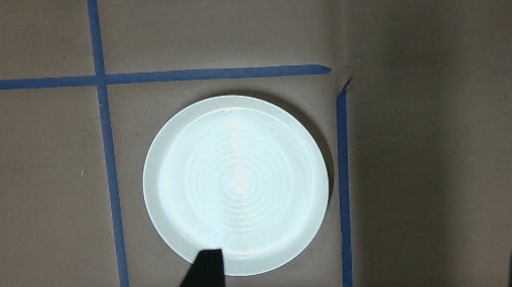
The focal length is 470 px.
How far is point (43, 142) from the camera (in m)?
0.476
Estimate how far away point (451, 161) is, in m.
0.460
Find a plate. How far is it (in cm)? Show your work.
Position in the image: (236, 179)
Endpoints: (147, 154), (324, 213)
Apparent size = √((324 - 147)² + (213 - 154)²) = 187 px
Physical size ≈ 18.4 cm
Distance = focal length · physical size / apparent size = 470 · 18.4 / 187 = 46.2 cm
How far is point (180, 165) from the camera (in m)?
0.468
